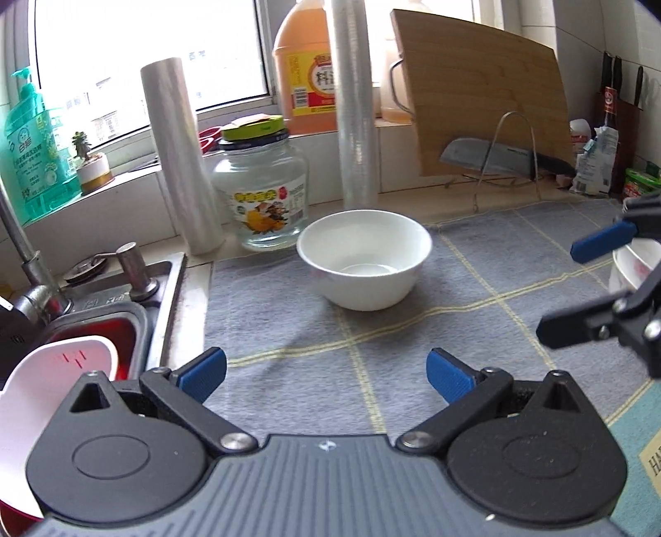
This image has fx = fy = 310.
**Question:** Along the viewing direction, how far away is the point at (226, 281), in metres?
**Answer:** Maybe 0.318 m.

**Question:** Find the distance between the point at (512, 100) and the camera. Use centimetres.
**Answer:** Its depth is about 36.4 cm.

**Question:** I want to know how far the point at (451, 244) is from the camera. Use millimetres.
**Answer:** 339 mm or so.

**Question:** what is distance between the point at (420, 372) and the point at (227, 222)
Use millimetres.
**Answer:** Straight line: 319 mm.

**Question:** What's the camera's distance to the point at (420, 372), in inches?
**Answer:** The camera is 8.1 in from the point at (420, 372).

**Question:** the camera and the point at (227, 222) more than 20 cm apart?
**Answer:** Yes.

